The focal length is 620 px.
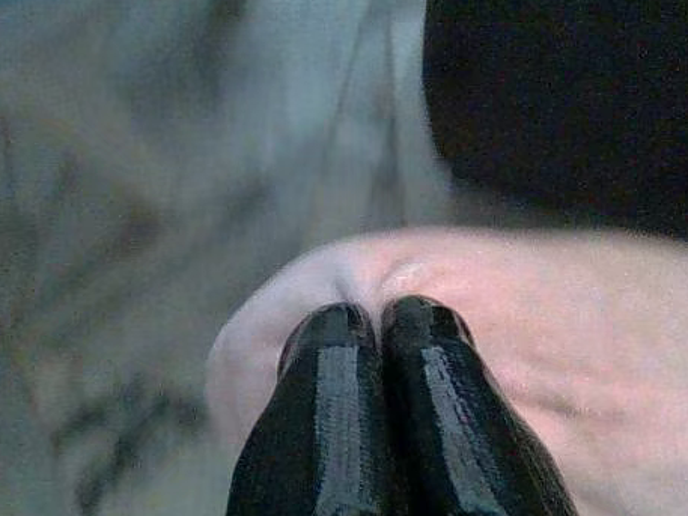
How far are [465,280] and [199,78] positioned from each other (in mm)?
818

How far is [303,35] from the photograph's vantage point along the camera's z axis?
0.863 metres

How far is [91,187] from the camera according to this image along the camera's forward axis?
846mm

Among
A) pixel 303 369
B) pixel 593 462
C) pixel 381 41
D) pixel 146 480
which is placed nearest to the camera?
pixel 303 369

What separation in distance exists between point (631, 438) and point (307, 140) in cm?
76.1

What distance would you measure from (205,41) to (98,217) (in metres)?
0.288

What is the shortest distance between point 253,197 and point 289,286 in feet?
2.404

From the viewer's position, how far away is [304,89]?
0.848 m

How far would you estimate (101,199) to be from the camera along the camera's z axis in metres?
0.842

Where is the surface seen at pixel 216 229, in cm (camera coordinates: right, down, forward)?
(-17.3, -3.8, 82.5)

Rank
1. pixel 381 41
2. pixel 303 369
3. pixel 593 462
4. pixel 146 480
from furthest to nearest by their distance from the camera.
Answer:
pixel 381 41 → pixel 146 480 → pixel 593 462 → pixel 303 369

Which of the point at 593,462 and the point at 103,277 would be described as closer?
the point at 593,462

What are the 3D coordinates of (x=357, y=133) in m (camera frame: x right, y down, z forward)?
(0.018, -0.167, 0.831)

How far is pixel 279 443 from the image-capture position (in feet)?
0.203

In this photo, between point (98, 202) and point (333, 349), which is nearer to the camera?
point (333, 349)

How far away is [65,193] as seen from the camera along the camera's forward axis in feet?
2.775

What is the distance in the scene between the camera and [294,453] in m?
0.060

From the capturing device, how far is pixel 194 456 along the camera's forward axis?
28.51 inches

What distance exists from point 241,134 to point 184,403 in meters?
0.367

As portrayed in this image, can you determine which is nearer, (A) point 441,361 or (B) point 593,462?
(A) point 441,361

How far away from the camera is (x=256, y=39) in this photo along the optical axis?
2.828 ft

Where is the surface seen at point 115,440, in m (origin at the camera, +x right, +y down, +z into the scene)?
(-0.288, 0.229, 0.750)

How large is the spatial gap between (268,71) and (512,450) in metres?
0.849
